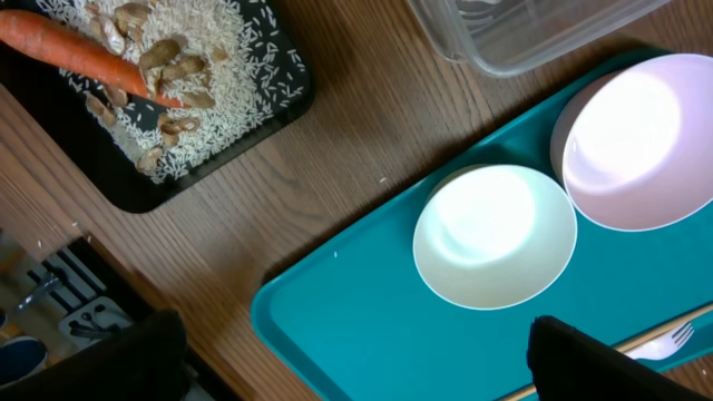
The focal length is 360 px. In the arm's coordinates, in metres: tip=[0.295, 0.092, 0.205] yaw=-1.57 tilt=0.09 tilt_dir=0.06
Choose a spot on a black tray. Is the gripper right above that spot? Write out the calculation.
Black tray: at (30, 78)
Spot straight below the gripper: (359, 148)
Error right in the image ≈ -0.250 m
Error up in the image ≈ 0.052 m
Image right, in the arm's axes = (cos(yaw), sin(yaw)) = (cos(-1.57), sin(-1.57)) = (0.001, -1.000)
Image up, in the arm's axes = (-sin(yaw), cos(yaw)) = (1.000, 0.001)
Move = error right * image right + error up * image up = -0.250 * (0.001, -1.000) + 0.052 * (1.000, 0.001) = (0.052, 0.250) m
New position = tip + move = (0.295, 0.092) + (0.052, 0.250) = (0.347, 0.342) m
Distance to move = sqrt(0.052^2 + 0.250^2) = 0.255 m
Lined up (within 0.02 m)? 0.255 >= 0.02, so no
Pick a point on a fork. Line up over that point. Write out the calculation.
Fork: at (660, 346)
Spot straight below the gripper: (359, 148)
Error right in the image ≈ 0.297 m
Error up in the image ≈ -0.187 m
Image right, in the arm's axes = (cos(yaw), sin(yaw)) = (cos(-1.57), sin(-1.57)) = (0.001, -1.000)
Image up, in the arm's axes = (-sin(yaw), cos(yaw)) = (1.000, 0.001)
Move = error right * image right + error up * image up = 0.297 * (0.001, -1.000) + (-0.187) * (1.000, 0.001) = (-0.187, -0.297) m
New position = tip + move = (0.295, 0.092) + (-0.187, -0.297) = (0.108, -0.205) m
Distance to move = sqrt((-0.187)^2 + (-0.297)^2) = 0.351 m
Lined up before moving (within 0.02 m)? 0.351 >= 0.02, so no
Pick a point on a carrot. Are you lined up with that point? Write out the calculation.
Carrot: at (36, 35)
Spot straight below the gripper: (359, 148)
Error right in the image ≈ -0.221 m
Error up in the image ≈ 0.081 m
Image right, in the arm's axes = (cos(yaw), sin(yaw)) = (cos(-1.57), sin(-1.57)) = (0.001, -1.000)
Image up, in the arm's axes = (-sin(yaw), cos(yaw)) = (1.000, 0.001)
Move = error right * image right + error up * image up = -0.221 * (0.001, -1.000) + 0.081 * (1.000, 0.001) = (0.081, 0.221) m
New position = tip + move = (0.295, 0.092) + (0.081, 0.221) = (0.376, 0.313) m
Distance to move = sqrt(0.081^2 + 0.221^2) = 0.235 m
Lined up (within 0.02 m)? 0.235 >= 0.02, so no
